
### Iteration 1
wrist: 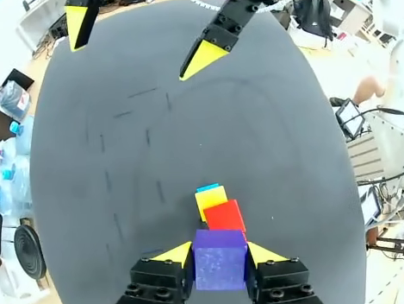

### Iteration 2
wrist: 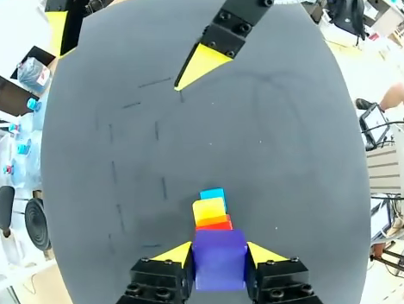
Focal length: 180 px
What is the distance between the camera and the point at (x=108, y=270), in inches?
9.6
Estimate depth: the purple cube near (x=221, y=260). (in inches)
3.5
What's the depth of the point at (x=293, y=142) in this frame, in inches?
10.4
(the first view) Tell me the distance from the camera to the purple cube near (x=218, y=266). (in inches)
3.5
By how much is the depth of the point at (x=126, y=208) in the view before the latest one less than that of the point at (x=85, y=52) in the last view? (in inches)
3.1
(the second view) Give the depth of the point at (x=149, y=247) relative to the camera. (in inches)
9.7
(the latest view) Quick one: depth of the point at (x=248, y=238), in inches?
9.5
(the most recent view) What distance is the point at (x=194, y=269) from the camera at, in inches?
3.6
